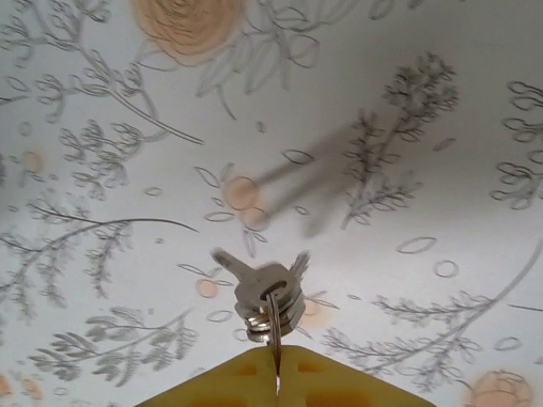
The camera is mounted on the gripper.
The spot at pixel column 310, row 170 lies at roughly 13.1 cm from the camera.
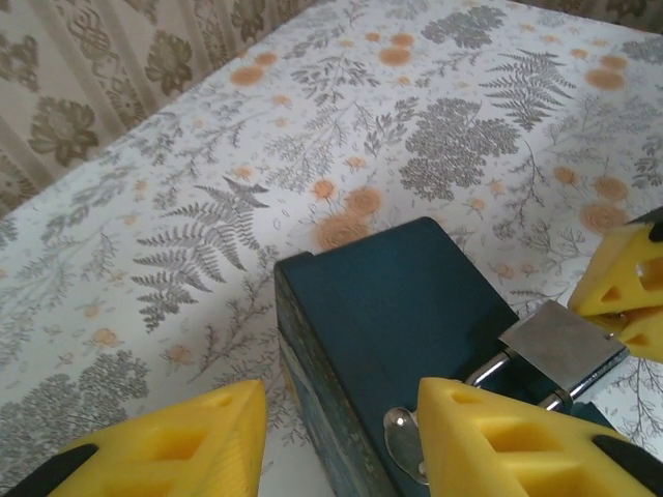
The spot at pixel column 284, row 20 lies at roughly 59.2 cm from the camera.
